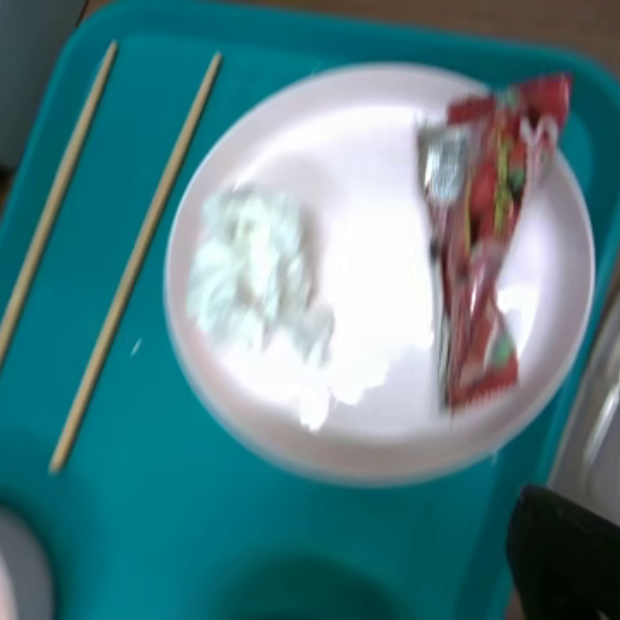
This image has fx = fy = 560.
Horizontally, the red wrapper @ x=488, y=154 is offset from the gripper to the right.
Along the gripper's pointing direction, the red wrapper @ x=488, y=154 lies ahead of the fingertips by 15.4 cm.
